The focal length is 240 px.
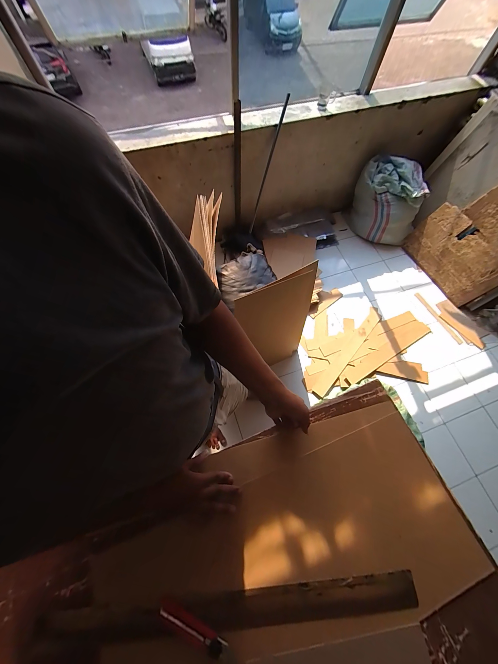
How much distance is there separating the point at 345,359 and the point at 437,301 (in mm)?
979

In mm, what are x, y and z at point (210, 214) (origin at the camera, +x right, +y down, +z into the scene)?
(-193, -581, 1171)

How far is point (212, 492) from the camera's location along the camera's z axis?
1.665 feet

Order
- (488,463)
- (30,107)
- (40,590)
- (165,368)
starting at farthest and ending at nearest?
(488,463) → (40,590) → (165,368) → (30,107)

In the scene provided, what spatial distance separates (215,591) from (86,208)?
67.9 centimetres

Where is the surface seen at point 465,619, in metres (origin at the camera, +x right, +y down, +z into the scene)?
(0.433, 0.575, 0.472)

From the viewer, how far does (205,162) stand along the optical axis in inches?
58.08

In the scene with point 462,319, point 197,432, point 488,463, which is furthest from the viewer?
point 462,319

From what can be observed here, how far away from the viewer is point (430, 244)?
1.903 m

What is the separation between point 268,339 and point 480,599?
3.332ft

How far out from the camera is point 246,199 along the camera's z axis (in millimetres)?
1750

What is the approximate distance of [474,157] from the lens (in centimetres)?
169.9

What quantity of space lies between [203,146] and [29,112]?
163.4cm

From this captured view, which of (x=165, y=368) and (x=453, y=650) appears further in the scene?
(x=453, y=650)

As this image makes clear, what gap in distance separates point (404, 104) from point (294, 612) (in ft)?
8.039

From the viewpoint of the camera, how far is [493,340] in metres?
1.766

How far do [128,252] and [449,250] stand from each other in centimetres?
239.5

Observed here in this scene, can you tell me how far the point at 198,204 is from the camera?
114.5cm

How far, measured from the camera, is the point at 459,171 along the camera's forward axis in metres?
1.762

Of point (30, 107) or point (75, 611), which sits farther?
point (75, 611)

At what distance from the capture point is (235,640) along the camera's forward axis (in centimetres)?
44.4

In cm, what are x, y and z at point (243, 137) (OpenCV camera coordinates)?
(-3.6, -116.3, 141.5)

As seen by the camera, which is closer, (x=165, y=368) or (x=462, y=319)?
(x=165, y=368)
